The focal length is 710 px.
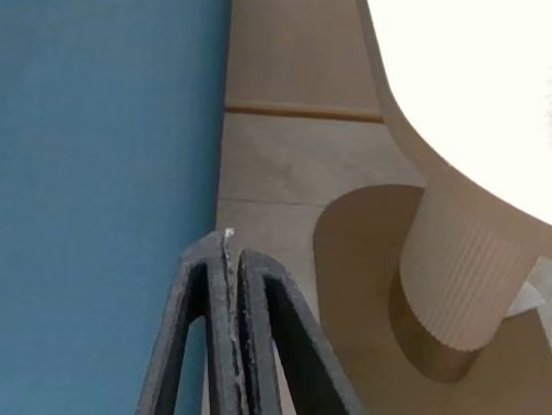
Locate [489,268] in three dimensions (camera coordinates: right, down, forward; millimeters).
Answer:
(283, 86, 1018)

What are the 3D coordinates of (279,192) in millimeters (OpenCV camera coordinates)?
(3, -30, 1528)

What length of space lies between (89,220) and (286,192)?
2.798 ft

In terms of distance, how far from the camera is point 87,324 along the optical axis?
604 millimetres

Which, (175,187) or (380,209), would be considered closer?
(175,187)

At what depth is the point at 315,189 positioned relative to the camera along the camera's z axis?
1545 mm

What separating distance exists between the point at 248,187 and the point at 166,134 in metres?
0.704

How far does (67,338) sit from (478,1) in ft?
1.330

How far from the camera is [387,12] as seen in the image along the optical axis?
51.4cm

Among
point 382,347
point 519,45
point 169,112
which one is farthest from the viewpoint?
point 382,347

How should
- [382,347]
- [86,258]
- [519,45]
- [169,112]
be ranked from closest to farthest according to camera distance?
[519,45], [86,258], [169,112], [382,347]

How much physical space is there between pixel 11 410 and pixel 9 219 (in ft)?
0.747

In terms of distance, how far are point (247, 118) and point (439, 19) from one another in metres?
1.218

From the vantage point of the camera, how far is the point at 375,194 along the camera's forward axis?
1.501 m

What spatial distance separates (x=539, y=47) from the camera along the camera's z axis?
50.2cm

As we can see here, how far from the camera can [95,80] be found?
89.7 centimetres

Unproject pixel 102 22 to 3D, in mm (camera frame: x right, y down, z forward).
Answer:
(-245, -259, 1011)

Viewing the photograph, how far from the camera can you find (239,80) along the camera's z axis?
1.684m

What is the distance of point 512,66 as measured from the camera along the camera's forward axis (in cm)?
48.0

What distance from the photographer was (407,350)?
119.3 centimetres

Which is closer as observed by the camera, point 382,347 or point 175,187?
point 175,187

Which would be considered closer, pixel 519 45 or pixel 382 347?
pixel 519 45

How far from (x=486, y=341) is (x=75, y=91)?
0.716 metres
